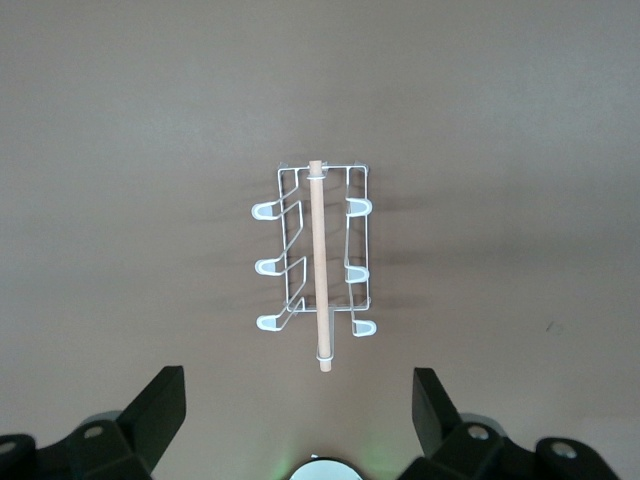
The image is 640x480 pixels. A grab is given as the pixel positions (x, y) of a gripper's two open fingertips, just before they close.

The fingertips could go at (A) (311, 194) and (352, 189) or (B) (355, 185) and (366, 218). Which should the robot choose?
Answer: B

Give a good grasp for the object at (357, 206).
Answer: [[358, 186], [358, 221]]

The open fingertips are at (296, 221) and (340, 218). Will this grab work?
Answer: No

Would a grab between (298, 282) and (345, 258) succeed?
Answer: Yes

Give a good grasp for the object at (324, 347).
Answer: [[307, 266], [335, 265]]

